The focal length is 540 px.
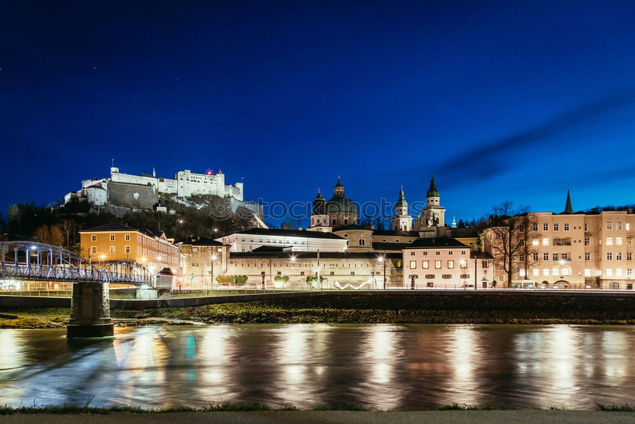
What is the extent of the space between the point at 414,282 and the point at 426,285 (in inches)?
68.2

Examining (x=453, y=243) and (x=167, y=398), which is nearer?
(x=167, y=398)

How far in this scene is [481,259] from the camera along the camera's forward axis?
71312mm

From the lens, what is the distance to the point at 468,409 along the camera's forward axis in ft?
39.5

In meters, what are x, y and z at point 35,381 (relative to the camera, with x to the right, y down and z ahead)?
(-9.84, 5.91, 18.88)

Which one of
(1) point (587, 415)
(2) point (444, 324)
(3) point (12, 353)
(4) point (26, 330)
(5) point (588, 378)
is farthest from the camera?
(2) point (444, 324)

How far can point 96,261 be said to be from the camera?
64.2 m

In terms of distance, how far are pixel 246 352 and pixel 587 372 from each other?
598 inches

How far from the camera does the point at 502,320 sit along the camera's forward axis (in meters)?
45.0

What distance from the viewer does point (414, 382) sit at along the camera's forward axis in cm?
1911

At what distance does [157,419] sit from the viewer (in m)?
10.5

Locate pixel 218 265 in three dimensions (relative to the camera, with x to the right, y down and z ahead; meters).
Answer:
(-14.56, 7.82, 79.31)

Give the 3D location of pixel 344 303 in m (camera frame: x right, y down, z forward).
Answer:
(2.76, 9.34, 55.28)

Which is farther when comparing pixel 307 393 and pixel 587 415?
pixel 307 393

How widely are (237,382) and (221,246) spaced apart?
61559 millimetres

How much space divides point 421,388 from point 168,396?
26.8 feet

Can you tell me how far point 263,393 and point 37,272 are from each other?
19.7 m

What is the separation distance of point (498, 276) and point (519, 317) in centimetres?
2586

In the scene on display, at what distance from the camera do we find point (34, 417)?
1055 centimetres

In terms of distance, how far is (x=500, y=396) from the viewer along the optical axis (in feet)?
54.5

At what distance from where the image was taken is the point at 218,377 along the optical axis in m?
19.9

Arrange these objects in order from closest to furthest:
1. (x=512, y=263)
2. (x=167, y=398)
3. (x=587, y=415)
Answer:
(x=587, y=415), (x=167, y=398), (x=512, y=263)

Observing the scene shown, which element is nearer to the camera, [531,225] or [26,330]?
[26,330]
